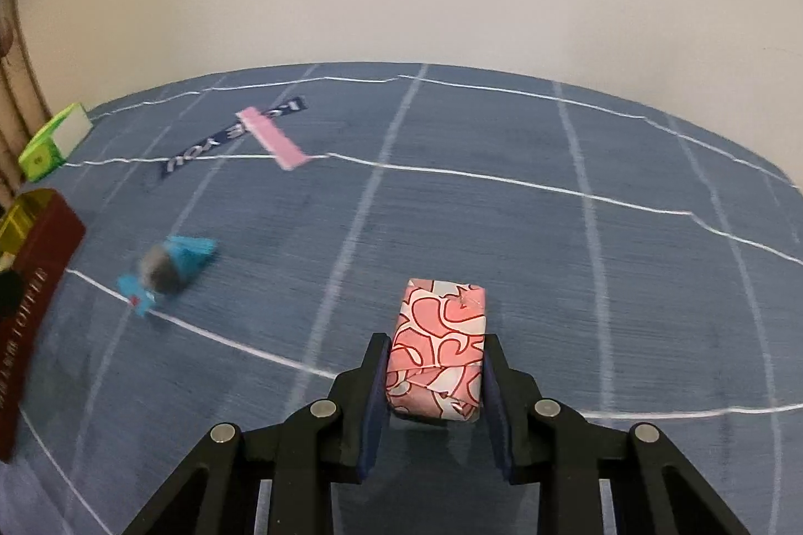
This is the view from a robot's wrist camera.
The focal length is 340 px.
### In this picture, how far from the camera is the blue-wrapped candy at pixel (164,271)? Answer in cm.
12.6 centimeters

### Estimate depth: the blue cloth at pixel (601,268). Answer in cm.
15.9 centimeters

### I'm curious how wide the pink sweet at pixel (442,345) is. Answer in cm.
2.9 centimeters

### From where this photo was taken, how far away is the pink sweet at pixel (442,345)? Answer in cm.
10.7 centimeters

